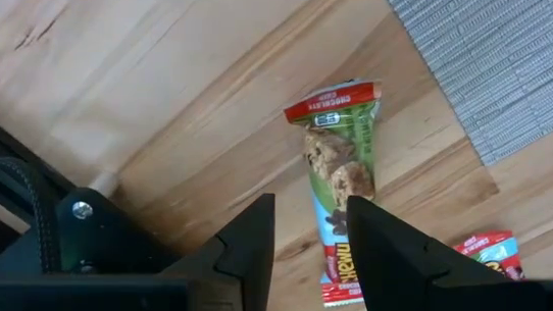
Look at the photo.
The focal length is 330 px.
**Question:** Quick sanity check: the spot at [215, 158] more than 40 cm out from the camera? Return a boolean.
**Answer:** false

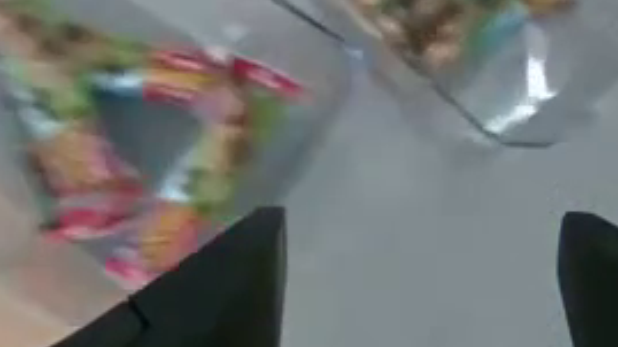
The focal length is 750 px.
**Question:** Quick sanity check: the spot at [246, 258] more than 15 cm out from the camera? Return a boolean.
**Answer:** false

